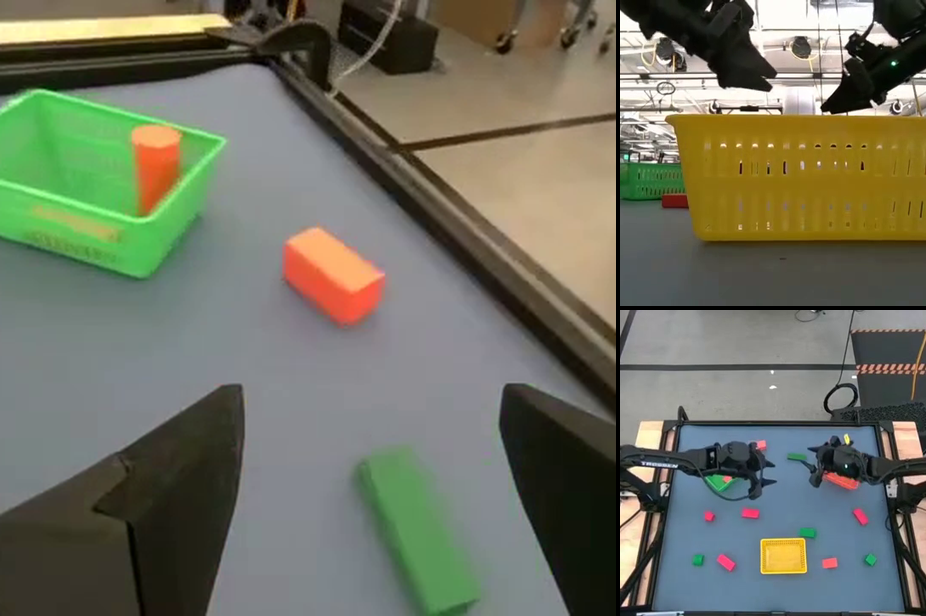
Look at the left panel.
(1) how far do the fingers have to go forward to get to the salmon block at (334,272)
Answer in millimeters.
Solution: 221 mm
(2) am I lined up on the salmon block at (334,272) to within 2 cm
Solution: no
